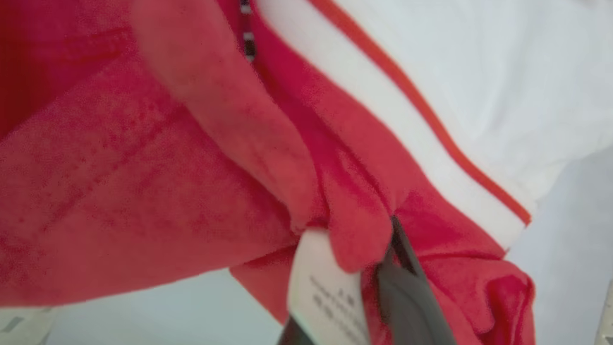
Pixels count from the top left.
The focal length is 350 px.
> For this image, determine the depth of the surface at (215, 304). Give it in m.
The estimated depth of the surface at (215, 304) from the camera is 0.138 m.
> Distance between the surface at (179, 290) and the surface at (147, 327) please
Give it in m.
Measured point to point, the surface at (179, 290) and the surface at (147, 327) are 0.019 m apart.
> What is the depth value of the surface at (110, 336), in m?
The camera's distance to the surface at (110, 336) comes out to 0.135 m.
